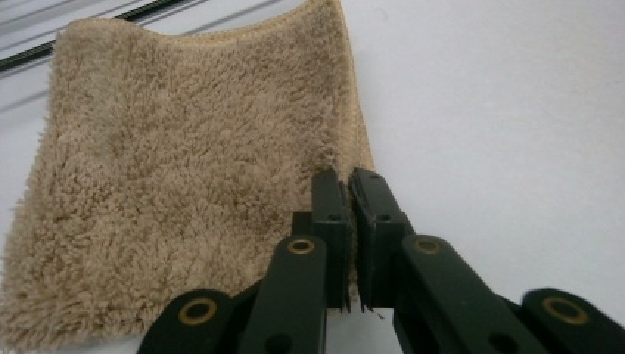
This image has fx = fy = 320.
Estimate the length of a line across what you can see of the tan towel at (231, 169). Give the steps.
Physical span ≈ 12.5 cm
Edges: (28, 187), (370, 157)
Span in pixels = √((370 - 28)² + (187 - 157)²) = 343 px
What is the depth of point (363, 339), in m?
0.114
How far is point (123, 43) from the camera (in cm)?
14.6
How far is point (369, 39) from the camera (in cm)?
17.2
